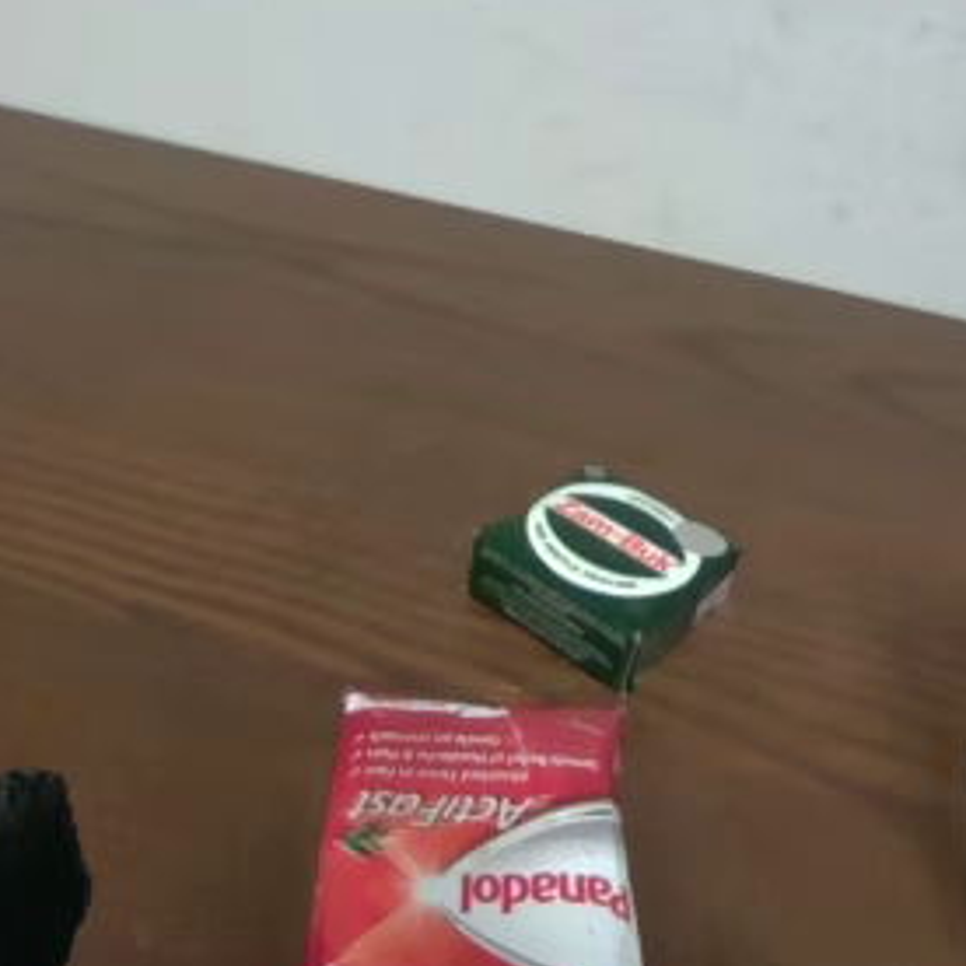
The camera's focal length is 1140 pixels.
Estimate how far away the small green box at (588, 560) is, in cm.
34.9
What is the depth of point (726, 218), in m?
0.61
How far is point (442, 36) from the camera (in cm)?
58.6
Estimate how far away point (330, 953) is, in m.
0.22
